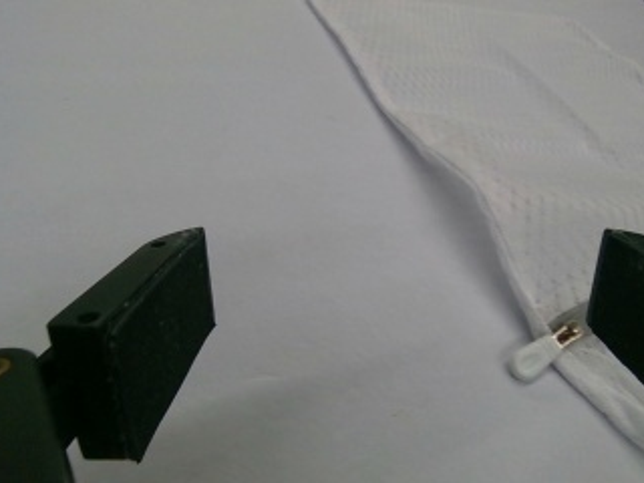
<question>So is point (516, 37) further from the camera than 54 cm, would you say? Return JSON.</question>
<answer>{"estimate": false}</answer>
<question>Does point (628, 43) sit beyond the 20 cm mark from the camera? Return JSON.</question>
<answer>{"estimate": true}</answer>
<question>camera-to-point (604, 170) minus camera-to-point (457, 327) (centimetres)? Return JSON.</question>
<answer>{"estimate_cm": 8.9}</answer>
